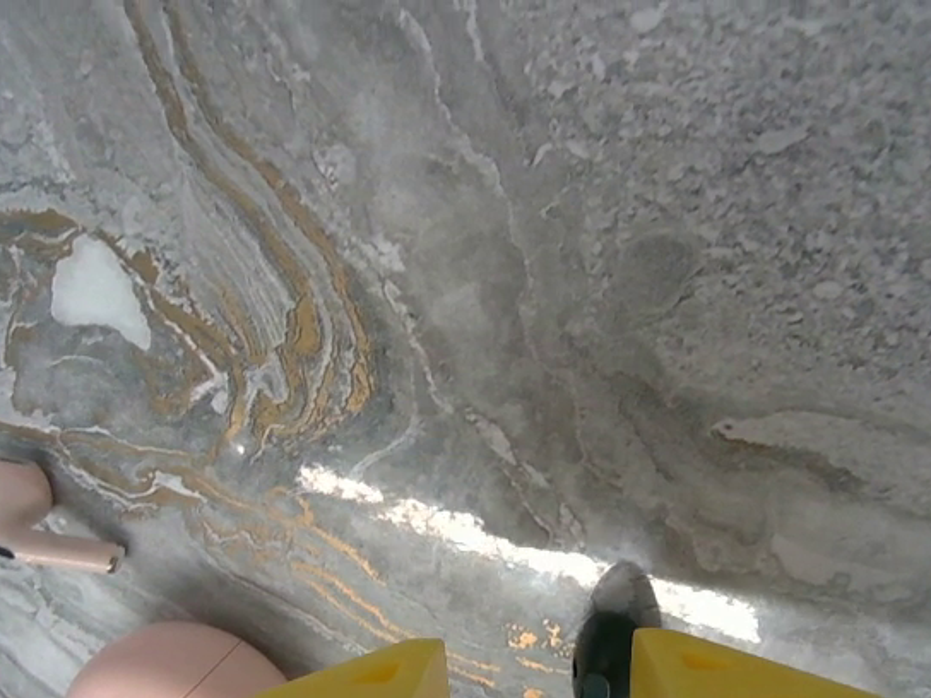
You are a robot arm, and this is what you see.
If you spun the picture half a turn, which of the white fleck at x=93, y=286 or the earbud at x=17, y=495 would sit lower in the frame? Answer: the white fleck
If the arm reached for the image centre instead of the earbud at x=17, y=495, which way would it be off from the earbud at x=17, y=495, right or left? Answer: right
